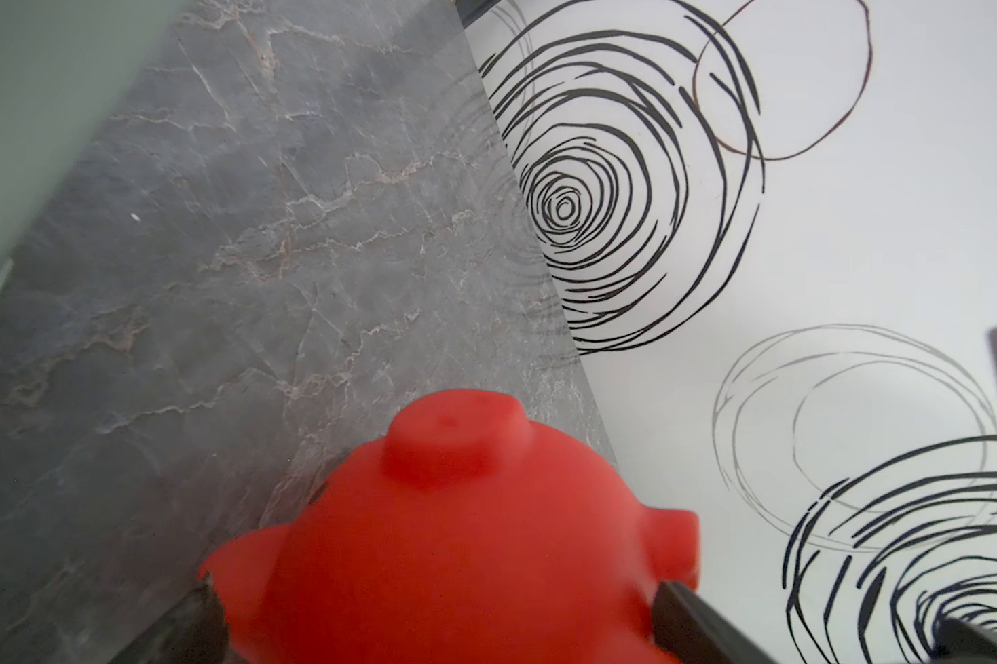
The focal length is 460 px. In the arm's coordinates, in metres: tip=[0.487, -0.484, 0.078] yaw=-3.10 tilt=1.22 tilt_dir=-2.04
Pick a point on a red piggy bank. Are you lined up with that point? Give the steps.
Red piggy bank: pixel (444, 609)
Where the gripper would land if it went straight down: (434, 596)
Error right in the image ≈ -0.014 m (measured in the arm's xy plane; from this camera angle, the point appears right of the landing spot)
Error up in the image ≈ -0.002 m
Image right, in the arm's axes = (cos(yaw), sin(yaw)) = (cos(-3.10), sin(-3.10)) = (-0.999, -0.042)
Image up, in the arm's axes = (-sin(yaw), cos(yaw)) = (0.042, -0.999)
Move = error right × image right + error up × image up = -0.014 × (-0.999, -0.042) + (-0.002) × (0.042, -0.999) = (0.014, 0.003) m
Goal = tip + move = (0.487, -0.484) + (0.014, 0.003) = (0.501, -0.481) m
Distance to move = √(0.014² + 0.003²) = 0.014 m
Lined up (within 0.02 m)? 0.014 < 0.02, so yes
